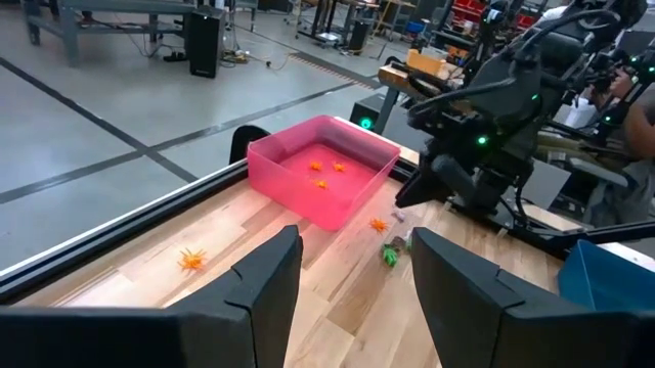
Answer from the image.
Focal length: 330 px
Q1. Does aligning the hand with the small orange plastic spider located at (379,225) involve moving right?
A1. yes

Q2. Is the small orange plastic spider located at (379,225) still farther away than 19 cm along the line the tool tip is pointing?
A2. yes

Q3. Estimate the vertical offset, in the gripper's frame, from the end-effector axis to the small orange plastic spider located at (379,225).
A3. 18.6 cm down

